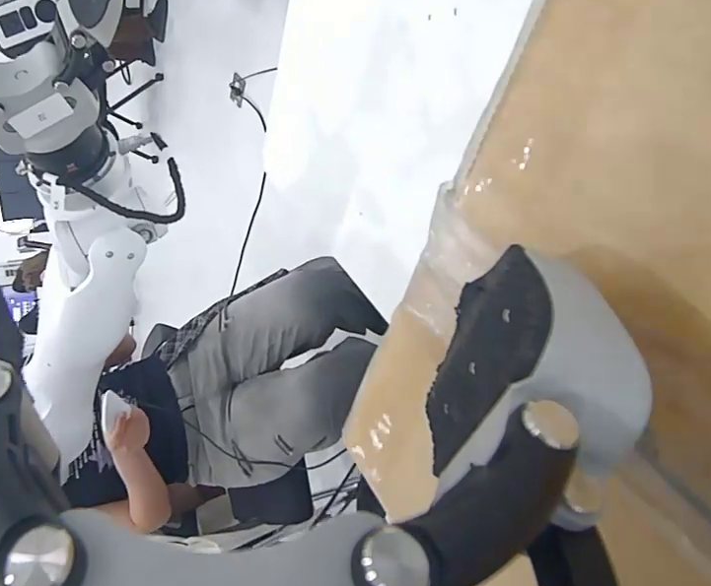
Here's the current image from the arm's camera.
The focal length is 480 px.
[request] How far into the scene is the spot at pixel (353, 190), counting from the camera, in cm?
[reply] Approximately 44.1 centimetres.
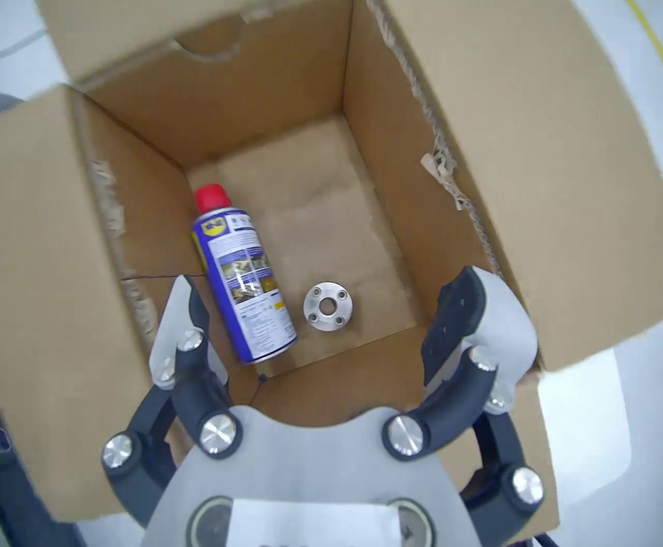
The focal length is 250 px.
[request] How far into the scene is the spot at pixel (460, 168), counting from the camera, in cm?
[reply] Approximately 15.2 centimetres.
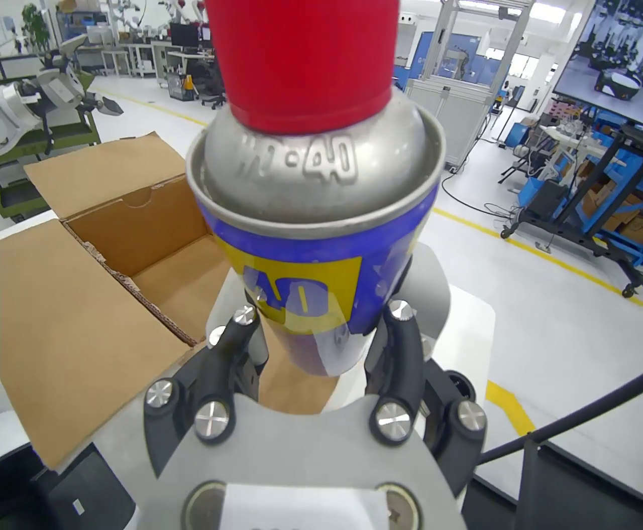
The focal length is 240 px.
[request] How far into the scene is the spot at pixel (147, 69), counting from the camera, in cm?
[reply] Approximately 456.4 centimetres.
